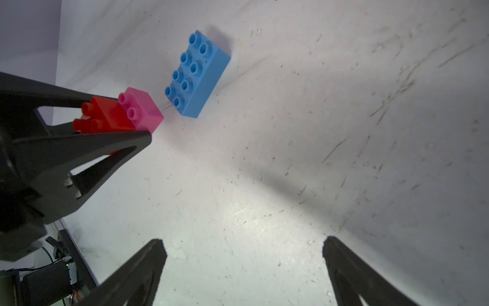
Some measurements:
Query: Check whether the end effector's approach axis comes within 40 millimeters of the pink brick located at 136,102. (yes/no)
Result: no
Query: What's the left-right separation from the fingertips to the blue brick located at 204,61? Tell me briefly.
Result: Roughly 32 millimeters to the left.
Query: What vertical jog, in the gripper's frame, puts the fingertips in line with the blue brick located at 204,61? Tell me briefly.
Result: 85 millimeters up in the wrist view.
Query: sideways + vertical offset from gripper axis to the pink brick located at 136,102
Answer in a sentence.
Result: The gripper should go 85 millimeters to the left and 58 millimeters up.
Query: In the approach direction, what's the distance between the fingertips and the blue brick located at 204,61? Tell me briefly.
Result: 95 millimeters along the approach axis.
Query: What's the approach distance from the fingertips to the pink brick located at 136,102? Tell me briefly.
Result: Around 76 millimeters to go.
